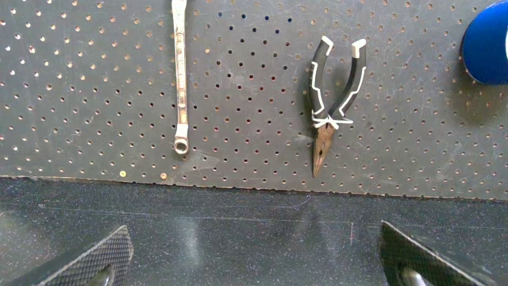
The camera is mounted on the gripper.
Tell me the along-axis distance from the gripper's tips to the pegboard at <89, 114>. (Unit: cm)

20 centimetres

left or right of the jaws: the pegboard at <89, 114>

left

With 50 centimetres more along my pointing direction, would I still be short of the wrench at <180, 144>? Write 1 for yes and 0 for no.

0

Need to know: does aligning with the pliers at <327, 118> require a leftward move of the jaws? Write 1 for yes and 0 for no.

0

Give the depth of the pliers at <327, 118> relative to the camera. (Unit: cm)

29 centimetres

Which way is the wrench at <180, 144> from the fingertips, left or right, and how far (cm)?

10 centimetres left

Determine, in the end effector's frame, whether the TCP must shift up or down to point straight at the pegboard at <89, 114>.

down

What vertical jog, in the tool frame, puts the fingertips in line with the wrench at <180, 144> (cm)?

7 centimetres down

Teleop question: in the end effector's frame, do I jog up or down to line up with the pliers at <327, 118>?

down

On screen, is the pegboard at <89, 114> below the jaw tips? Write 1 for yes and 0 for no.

0

